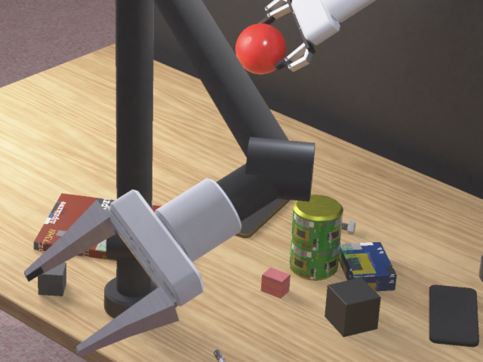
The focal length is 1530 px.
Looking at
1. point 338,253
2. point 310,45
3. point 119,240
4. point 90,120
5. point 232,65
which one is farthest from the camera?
point 90,120

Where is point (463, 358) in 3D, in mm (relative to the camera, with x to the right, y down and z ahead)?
(308, 247, 2126)

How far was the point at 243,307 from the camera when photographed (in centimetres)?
221.1

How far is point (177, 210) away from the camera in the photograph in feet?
5.14

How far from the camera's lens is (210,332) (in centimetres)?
215.2

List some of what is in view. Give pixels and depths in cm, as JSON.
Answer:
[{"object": "can", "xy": [315, 237], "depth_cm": 224.3}, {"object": "block", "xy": [275, 283], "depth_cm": 222.8}]

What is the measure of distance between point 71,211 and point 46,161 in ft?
0.64

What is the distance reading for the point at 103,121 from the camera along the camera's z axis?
270.9 cm

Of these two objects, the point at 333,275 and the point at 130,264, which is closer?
the point at 130,264

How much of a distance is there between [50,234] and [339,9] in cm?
58.0

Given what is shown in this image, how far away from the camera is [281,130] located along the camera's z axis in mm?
1635

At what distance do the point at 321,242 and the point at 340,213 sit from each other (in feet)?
0.17

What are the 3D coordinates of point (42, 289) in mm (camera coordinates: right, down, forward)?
(-287, 156, 2208)

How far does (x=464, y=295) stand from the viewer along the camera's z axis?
88.69 inches

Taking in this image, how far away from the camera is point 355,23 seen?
8.648 feet

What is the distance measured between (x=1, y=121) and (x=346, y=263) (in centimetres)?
74.1

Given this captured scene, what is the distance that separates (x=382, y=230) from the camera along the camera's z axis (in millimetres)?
2422
